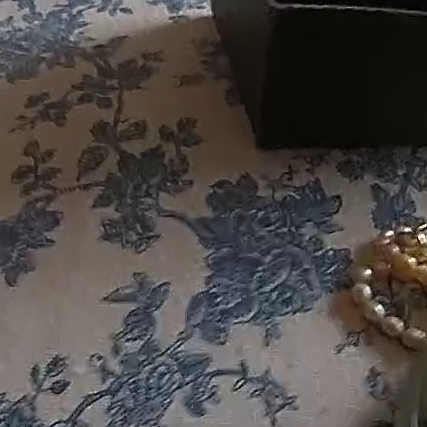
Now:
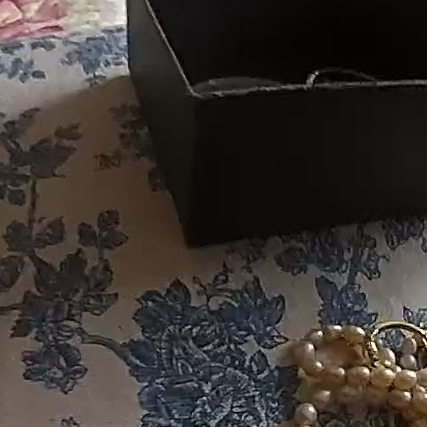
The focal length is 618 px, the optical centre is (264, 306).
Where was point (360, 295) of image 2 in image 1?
[410, 202]
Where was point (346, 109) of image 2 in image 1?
[406, 35]
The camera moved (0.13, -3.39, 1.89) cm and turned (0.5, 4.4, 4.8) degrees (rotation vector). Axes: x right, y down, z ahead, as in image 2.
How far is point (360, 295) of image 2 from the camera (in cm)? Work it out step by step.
Match in image 1: (410, 202)
Lens distortion: small
With the camera's turn undone = (410, 202) rotated by (-0.5, -4.4, -4.8) degrees = (352, 199)
Parallax in y = 199 - 295 = -96 px
Pixels from centre = 199 - 306 = -107 px
Depth = (focal length * move down - pixels from centre * move ahead) / parallax = (618 * (-3.39) - (-107) * 1.89) / (-96) = (-2095.02 - (-202.23)) / (-96) = -1892.79 / (-96) = 19.7 cm
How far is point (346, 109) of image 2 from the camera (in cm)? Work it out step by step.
Match in image 1: (406, 35)
Lens distortion: too large to triangulate
Depth: about 17.1 cm
